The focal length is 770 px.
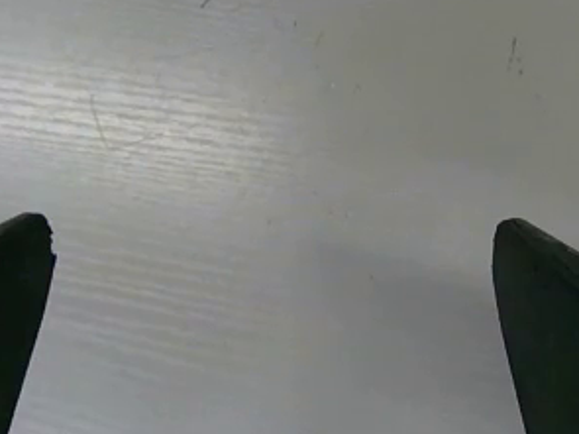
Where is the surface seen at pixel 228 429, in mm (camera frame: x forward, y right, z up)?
(292, -22, -77)

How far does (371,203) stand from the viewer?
11.10 inches

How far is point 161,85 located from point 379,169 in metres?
0.089

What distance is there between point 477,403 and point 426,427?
0.065 ft

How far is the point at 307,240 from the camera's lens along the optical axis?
0.286 metres

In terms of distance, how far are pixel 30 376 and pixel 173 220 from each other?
0.270 feet

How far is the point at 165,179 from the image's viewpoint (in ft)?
0.964

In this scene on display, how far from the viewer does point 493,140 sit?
275 millimetres

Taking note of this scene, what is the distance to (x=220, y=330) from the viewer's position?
0.292m

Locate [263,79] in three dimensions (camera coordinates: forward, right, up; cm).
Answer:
(28.7, -1.0, 5.2)

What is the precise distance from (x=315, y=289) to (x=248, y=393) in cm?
4.6

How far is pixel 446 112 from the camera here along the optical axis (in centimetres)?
27.7

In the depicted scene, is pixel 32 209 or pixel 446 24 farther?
pixel 32 209

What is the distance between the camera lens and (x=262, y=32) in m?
0.287

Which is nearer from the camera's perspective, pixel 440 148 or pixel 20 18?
pixel 440 148

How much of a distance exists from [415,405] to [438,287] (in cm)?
4.3

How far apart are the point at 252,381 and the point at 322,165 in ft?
0.273

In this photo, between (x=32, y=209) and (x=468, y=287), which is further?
(x=32, y=209)

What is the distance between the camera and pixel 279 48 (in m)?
0.286

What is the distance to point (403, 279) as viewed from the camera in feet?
0.921

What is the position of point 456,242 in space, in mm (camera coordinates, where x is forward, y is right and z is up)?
(278, 60, -9)
